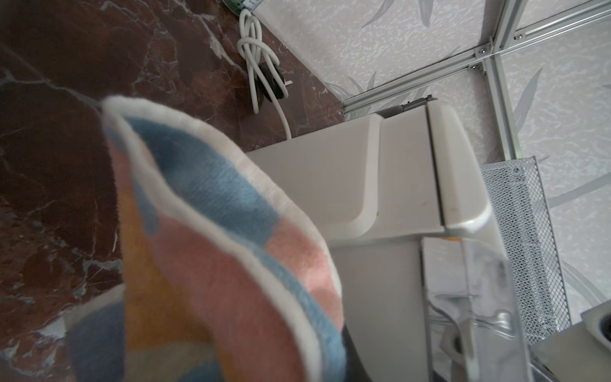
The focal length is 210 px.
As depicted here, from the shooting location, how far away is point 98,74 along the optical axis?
6.84 inches

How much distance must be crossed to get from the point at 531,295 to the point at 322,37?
68.7cm

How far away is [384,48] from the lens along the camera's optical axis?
0.520 m

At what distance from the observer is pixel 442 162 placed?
103mm

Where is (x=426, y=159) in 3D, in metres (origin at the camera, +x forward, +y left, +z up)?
(0.109, -0.063, 0.015)

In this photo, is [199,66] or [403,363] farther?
[199,66]

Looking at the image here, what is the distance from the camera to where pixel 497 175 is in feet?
1.609

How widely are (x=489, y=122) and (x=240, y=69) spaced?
0.602m

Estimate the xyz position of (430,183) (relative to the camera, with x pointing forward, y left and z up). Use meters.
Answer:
(0.101, -0.060, 0.003)

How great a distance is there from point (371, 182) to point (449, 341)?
0.223ft

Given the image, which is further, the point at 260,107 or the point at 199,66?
the point at 260,107

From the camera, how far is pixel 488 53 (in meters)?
0.514

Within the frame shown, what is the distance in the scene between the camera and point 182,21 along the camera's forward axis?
24.3 cm

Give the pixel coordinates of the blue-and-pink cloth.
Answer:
[215,247]

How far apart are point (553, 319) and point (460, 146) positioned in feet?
1.955

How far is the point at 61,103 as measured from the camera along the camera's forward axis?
0.154 meters

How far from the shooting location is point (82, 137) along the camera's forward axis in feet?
0.528

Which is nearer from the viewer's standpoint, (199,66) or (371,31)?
(199,66)
